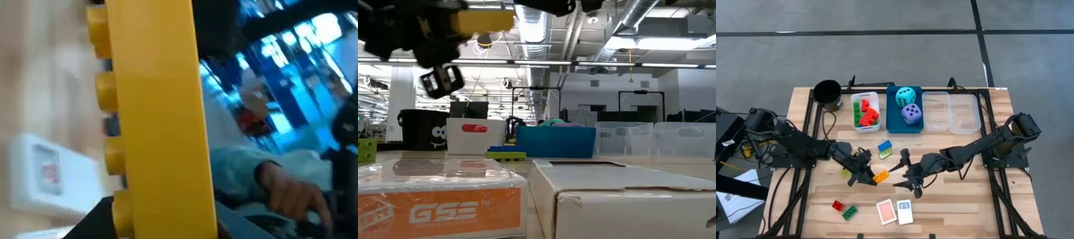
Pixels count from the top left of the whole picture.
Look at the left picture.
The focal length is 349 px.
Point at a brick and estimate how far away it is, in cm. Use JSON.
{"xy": [164, 229], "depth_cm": 7.8}
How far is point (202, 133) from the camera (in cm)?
7.8
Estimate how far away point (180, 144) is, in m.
0.078
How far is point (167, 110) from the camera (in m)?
0.077
